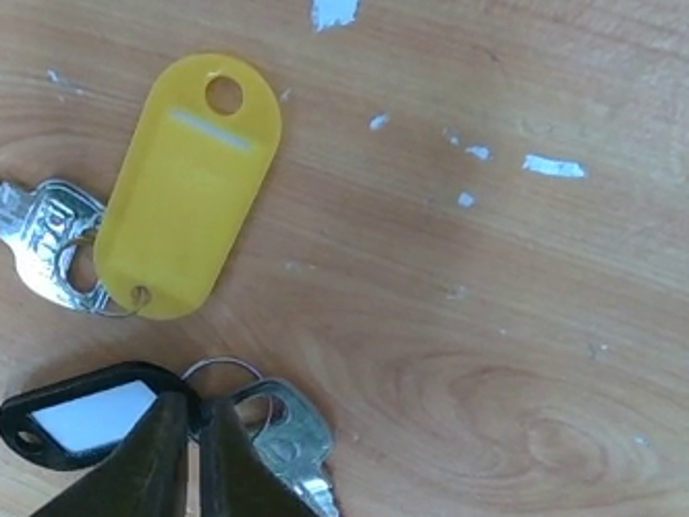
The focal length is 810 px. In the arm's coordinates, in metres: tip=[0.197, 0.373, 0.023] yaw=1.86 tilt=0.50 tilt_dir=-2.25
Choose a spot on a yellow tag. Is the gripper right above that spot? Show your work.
Yellow tag: at (187, 187)
Spot straight below the gripper: (207, 393)
Gap right in the image ~ -0.001 m
Gap up in the image ~ 0.043 m
Image right, in the arm's axes = (cos(yaw), sin(yaw)) = (cos(1.86), sin(1.86)) = (-0.285, 0.958)
Image up, in the arm's axes = (-sin(yaw), cos(yaw)) = (-0.958, -0.285)
Move = gap right * image right + gap up * image up = -0.001 * (-0.285, 0.958) + 0.043 * (-0.958, -0.285) = (-0.041, -0.013) m
Goal = tip + move = (0.197, 0.373) + (-0.041, -0.013) = (0.156, 0.360) m
Length of the move = sqrt((-0.041)**2 + (-0.013)**2) = 0.043 m
Lined up (within 0.02 m)? 0.043 >= 0.02, so no
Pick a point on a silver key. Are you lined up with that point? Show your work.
Silver key: at (297, 447)
Spot straight below the gripper: (207, 393)
Gap right in the image ~ 0.019 m
Gap up in the image ~ -0.008 m
Image right, in the arm's axes = (cos(yaw), sin(yaw)) = (cos(1.86), sin(1.86)) = (-0.285, 0.958)
Image up, in the arm's axes = (-sin(yaw), cos(yaw)) = (-0.958, -0.285)
Move = gap right * image right + gap up * image up = 0.019 * (-0.285, 0.958) + (-0.008) * (-0.958, -0.285) = (0.002, 0.020) m
Goal = tip + move = (0.197, 0.373) + (0.002, 0.020) = (0.199, 0.393) m
Length of the move = sqrt(0.002**2 + 0.020**2) = 0.02010 m
Lined up (within 0.02 m)? 0.02010 >= 0.02, so no
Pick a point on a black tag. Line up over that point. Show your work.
Black tag: at (79, 422)
Spot straight below the gripper: (207, 393)
Gap right in the image ~ -0.026 m
Gap up in the image ~ -0.009 m
Image right, in the arm's axes = (cos(yaw), sin(yaw)) = (cos(1.86), sin(1.86)) = (-0.285, 0.958)
Image up, in the arm's axes = (-sin(yaw), cos(yaw)) = (-0.958, -0.285)
Move = gap right * image right + gap up * image up = -0.026 * (-0.285, 0.958) + (-0.009) * (-0.958, -0.285) = (0.016, -0.022) m
Goal = tip + move = (0.197, 0.373) + (0.016, -0.022) = (0.213, 0.351) m
Length of the move = sqrt(0.016**2 + (-0.022)**2) = 0.027 m
Lined up before moving (within 0.02 m)? 0.027 >= 0.02, so no
